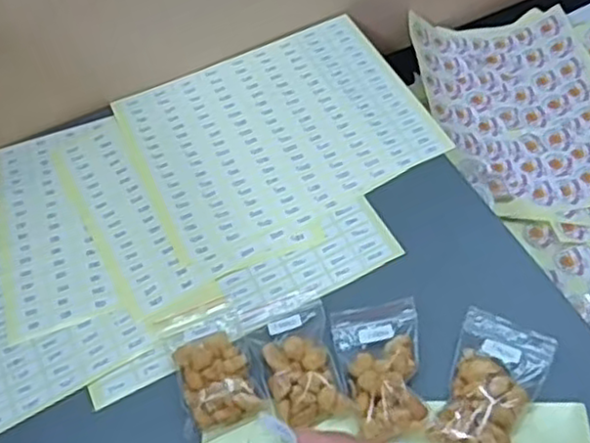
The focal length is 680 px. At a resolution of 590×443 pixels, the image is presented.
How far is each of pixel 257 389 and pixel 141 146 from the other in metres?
0.208

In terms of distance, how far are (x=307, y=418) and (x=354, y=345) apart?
0.166 feet

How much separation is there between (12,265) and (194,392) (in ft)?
0.533

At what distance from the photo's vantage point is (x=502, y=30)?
2.110ft

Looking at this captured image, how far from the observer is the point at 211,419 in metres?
0.388

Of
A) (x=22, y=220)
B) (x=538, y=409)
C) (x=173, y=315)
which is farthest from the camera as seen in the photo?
(x=22, y=220)

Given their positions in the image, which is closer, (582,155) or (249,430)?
(249,430)

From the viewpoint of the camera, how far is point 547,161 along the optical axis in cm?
55.8

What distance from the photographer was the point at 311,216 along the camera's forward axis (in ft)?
1.521

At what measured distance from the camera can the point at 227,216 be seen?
0.467 m

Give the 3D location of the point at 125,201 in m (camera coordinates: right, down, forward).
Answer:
(-0.119, -0.014, 0.478)

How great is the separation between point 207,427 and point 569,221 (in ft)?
1.030

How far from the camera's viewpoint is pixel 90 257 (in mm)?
459

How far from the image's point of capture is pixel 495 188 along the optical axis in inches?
21.13

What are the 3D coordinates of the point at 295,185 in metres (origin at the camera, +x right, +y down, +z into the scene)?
(0.000, -0.026, 0.478)

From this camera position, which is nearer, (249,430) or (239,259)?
(249,430)

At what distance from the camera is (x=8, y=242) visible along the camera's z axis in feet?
1.533

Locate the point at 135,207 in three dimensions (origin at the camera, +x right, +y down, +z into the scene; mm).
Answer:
(-111, -10, 475)

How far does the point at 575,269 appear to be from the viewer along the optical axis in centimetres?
50.7

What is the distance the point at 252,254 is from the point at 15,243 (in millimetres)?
164

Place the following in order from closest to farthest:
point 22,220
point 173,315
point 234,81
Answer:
1. point 173,315
2. point 22,220
3. point 234,81

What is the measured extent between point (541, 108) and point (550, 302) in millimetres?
230

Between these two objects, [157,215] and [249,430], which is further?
[157,215]
